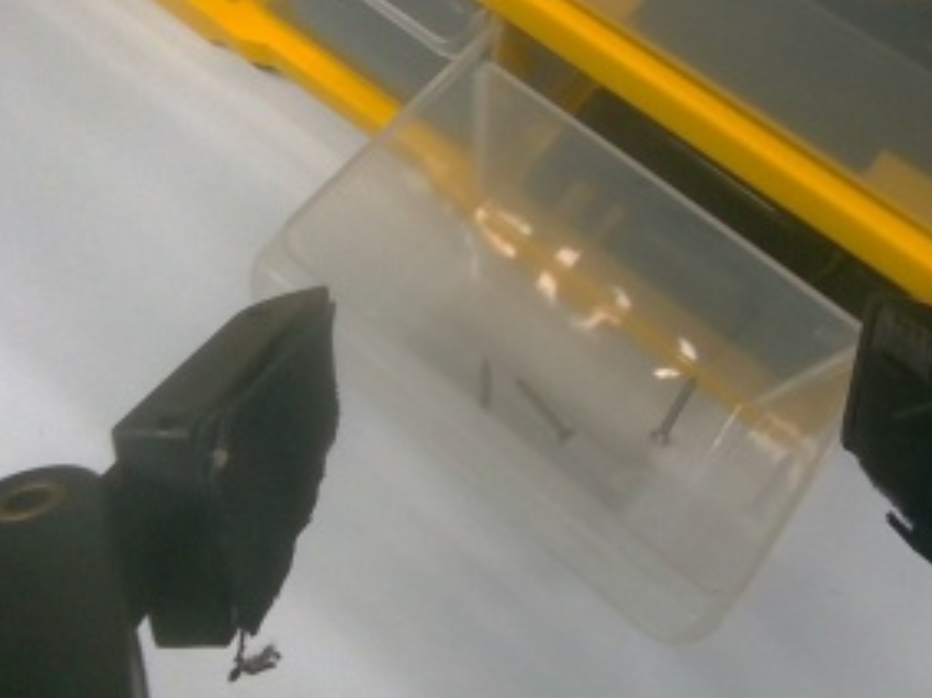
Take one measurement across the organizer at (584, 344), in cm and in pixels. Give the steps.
True span ≈ 11.6 cm
Edge pixels: (364, 153), (791, 509)
Apparent span = √((791 - 364)² + (509 - 153)²) = 556 px
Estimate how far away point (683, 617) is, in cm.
13.1
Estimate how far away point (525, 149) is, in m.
0.196
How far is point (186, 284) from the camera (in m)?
0.255
